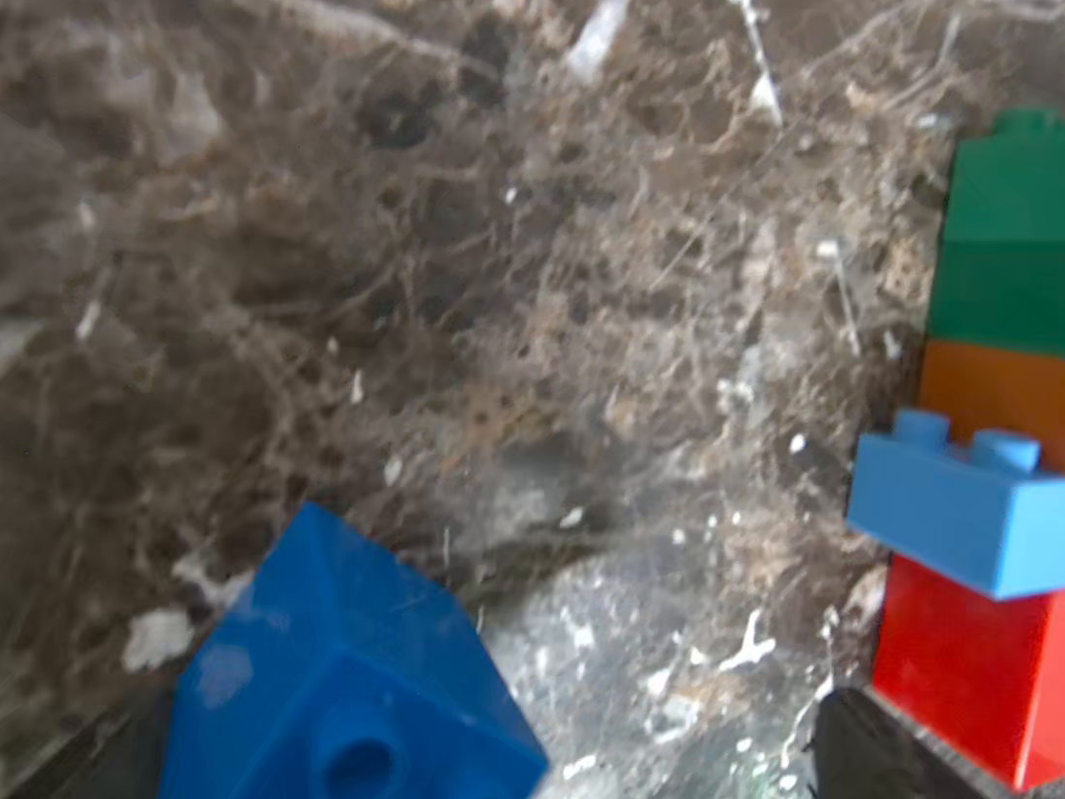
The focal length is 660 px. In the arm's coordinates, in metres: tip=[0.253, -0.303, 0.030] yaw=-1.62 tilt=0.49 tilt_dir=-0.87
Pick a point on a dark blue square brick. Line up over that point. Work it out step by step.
Dark blue square brick: pixel (340, 733)
Where the gripper would land: (447, 649)
Gap right in the image ≈ -0.024 m
Gap up in the image ≈ 0.021 m, after correcting for the viewing angle (in raw pixels, the point is below the landing spot)
Image right, in the arm's axes = (cos(yaw), sin(yaw)) = (cos(-1.62), sin(-1.62)) = (-0.049, -0.999)
Image up, in the arm's axes = (-sin(yaw), cos(yaw)) = (0.999, -0.049)
Move = gap right × image right + gap up × image up = -0.024 × (-0.049, -0.999) + 0.021 × (0.999, -0.049) = (0.022, 0.023) m
Goal = tip + move = (0.253, -0.303) + (0.022, 0.023) = (0.275, -0.280) m
Distance to move = √(0.022² + 0.023²) = 0.032 m
Lined up before the move (within 0.02 m)? 0.032 ≥ 0.02, so no
